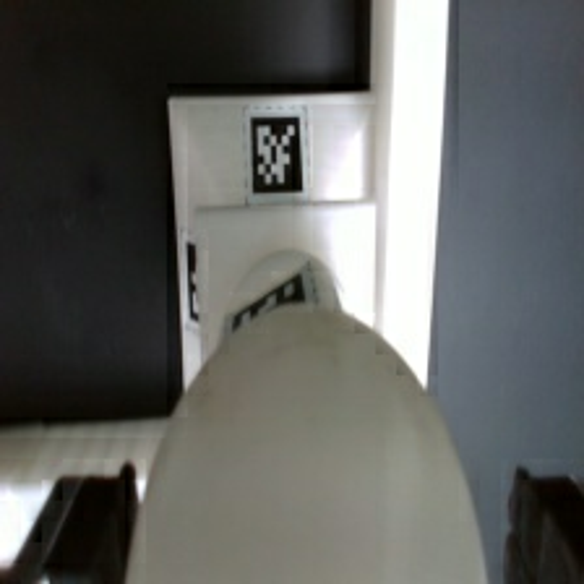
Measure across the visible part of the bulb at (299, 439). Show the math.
True size ≈ 4.8 cm
Opposite edges: (162, 439), (449, 439)
Size in the image = 449 - 162 = 287 px
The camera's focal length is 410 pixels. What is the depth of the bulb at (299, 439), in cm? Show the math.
Distance = focal length * true size / size in the image = 410 * 4.8 / 287 = 6.9 cm
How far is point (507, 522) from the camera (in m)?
0.235
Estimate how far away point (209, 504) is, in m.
0.061
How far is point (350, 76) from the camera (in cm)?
18.3
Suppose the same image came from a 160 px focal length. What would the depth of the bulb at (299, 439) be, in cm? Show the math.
Distance = focal length * true size / size in the image = 160 * 4.8 / 287 = 2.7 cm
